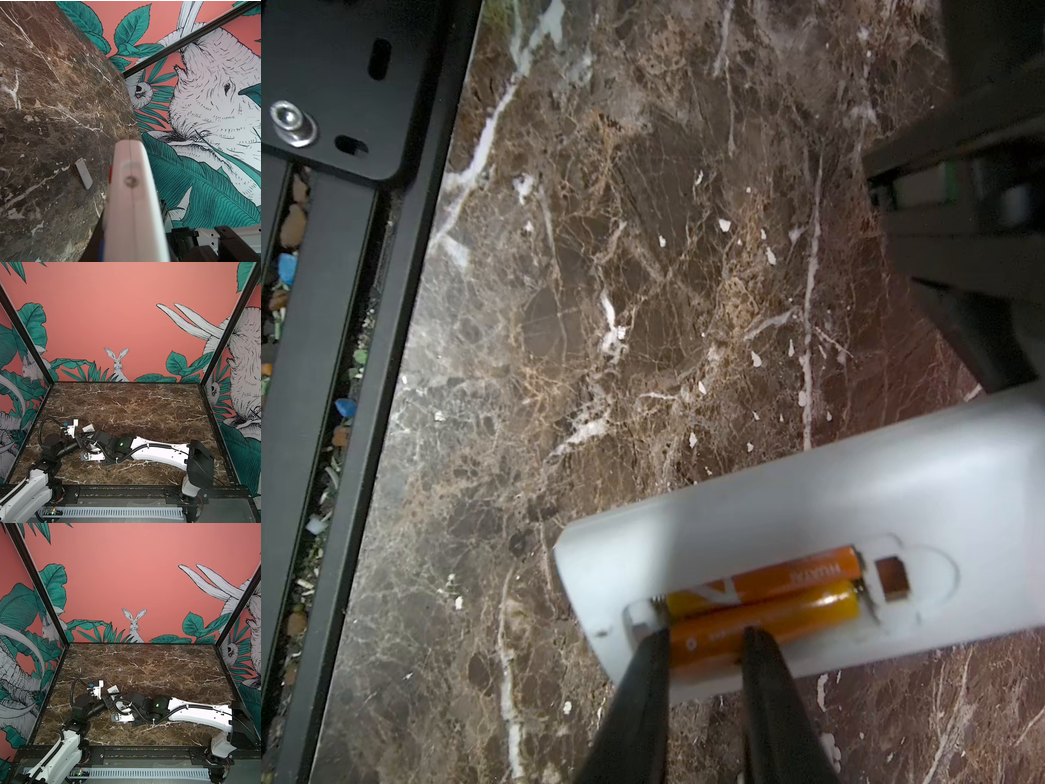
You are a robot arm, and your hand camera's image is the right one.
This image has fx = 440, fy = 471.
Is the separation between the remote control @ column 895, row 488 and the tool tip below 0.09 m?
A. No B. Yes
B. Yes

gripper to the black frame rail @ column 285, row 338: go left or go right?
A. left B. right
A. left

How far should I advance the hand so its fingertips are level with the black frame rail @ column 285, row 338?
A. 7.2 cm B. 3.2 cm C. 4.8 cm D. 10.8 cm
D. 10.8 cm

